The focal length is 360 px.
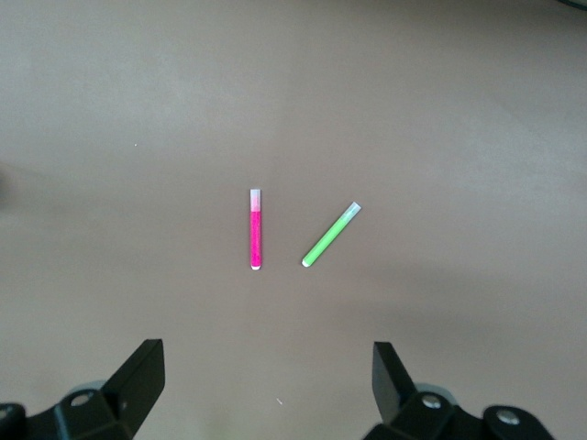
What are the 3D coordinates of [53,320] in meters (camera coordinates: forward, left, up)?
(0.612, 0.422, -0.172)

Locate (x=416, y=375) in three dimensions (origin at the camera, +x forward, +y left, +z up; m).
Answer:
(0.622, -0.213, -0.272)

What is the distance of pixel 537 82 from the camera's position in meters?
0.544

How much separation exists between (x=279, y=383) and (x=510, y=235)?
46.9cm

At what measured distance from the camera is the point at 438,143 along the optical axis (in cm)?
56.1

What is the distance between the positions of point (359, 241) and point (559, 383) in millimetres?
440

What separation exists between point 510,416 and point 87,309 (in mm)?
670

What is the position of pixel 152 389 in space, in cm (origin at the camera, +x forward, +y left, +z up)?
(13.8, 5.6, -6.6)

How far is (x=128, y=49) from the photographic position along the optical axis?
1.791 ft

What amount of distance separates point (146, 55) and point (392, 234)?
0.481 metres

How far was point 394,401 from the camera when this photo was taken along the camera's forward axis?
116 millimetres

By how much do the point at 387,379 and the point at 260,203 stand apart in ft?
1.552

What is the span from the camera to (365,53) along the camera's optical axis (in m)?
0.541

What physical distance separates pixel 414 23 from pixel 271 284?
468 millimetres

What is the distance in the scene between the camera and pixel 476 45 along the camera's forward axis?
0.537 m

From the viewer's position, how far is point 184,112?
1.834 ft

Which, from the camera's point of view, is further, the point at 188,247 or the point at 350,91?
the point at 188,247

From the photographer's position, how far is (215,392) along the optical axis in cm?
63.2

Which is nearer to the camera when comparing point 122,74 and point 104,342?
point 122,74

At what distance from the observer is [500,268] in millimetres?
590

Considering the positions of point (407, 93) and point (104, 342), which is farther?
point (104, 342)
